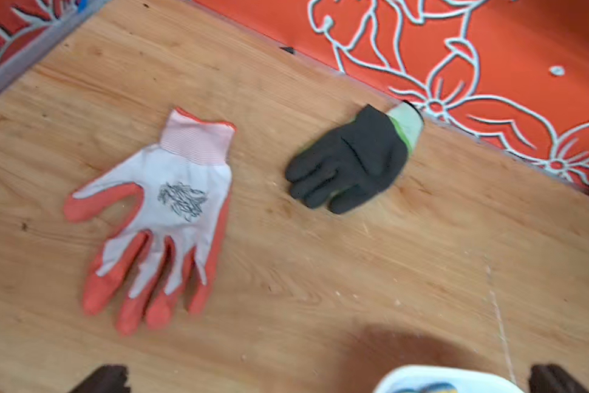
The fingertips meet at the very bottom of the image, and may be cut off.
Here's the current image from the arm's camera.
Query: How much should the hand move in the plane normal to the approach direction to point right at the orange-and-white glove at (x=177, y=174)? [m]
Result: Left: 0.132 metres; down: 0.098 metres.
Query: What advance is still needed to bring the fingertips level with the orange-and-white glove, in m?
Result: 0.263 metres.
